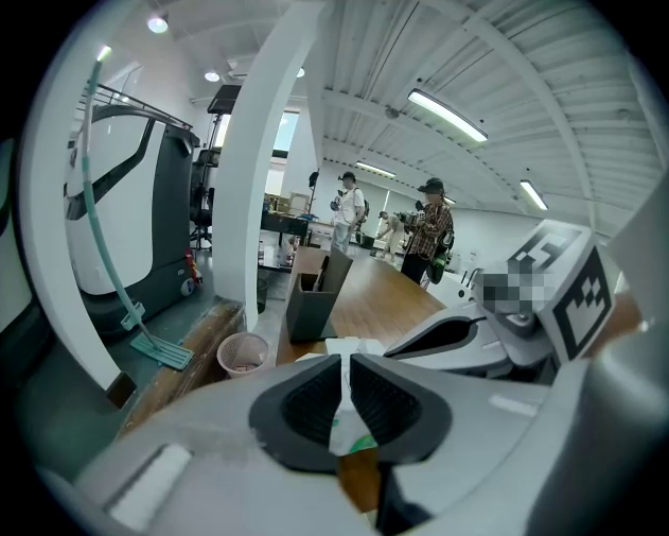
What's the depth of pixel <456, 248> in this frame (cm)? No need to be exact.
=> 446 cm
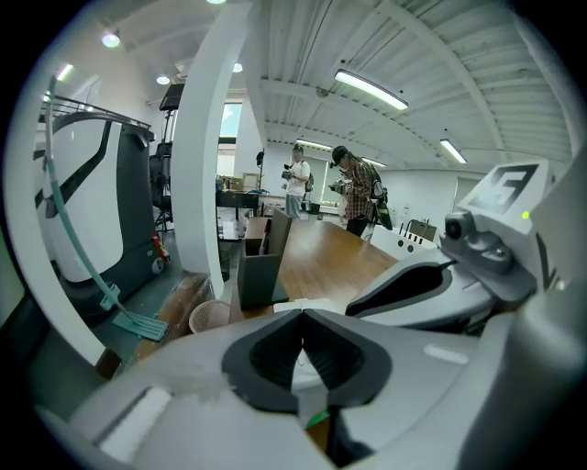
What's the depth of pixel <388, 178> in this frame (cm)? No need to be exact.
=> 466 cm
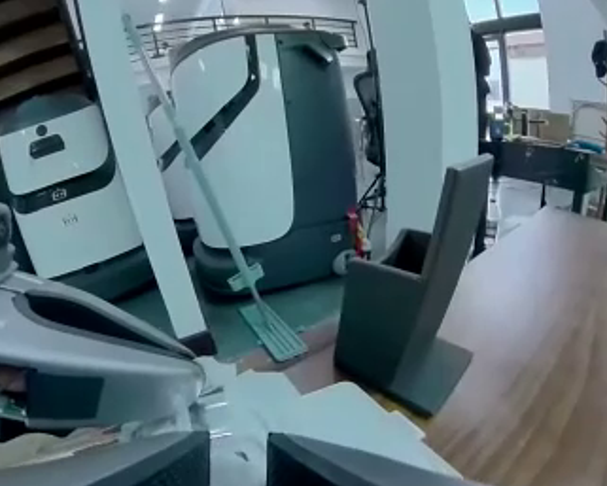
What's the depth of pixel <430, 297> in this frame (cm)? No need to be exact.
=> 17 cm
